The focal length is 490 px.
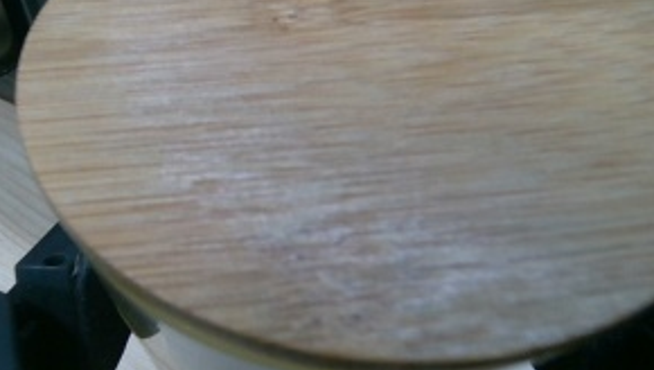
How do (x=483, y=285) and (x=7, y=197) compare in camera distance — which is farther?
(x=7, y=197)

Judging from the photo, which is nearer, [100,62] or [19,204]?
[100,62]

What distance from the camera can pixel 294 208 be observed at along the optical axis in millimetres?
54

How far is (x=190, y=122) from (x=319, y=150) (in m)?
0.02

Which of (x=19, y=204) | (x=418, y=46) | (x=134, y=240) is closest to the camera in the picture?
(x=134, y=240)

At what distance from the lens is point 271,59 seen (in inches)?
2.61

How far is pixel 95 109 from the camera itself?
0.193 feet

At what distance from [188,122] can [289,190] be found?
0.052 ft

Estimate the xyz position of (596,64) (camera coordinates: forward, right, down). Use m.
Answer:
(0.073, 0.037, -0.017)

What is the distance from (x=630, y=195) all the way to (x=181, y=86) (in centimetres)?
5.6

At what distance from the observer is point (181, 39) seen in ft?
0.22

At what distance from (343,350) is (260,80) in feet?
0.12

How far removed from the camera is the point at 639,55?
75mm

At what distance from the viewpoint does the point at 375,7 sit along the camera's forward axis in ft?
0.24

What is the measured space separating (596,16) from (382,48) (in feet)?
0.11

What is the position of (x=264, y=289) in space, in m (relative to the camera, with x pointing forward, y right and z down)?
(0.049, -0.006, 0.010)

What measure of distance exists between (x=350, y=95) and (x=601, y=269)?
0.111 ft

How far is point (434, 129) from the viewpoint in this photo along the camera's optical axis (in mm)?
63

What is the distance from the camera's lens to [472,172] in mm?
60

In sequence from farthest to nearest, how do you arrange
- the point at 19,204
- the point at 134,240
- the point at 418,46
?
the point at 19,204 > the point at 418,46 > the point at 134,240

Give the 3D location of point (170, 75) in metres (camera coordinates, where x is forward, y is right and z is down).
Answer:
(0.063, -0.021, -0.015)

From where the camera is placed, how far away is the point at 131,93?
61 millimetres
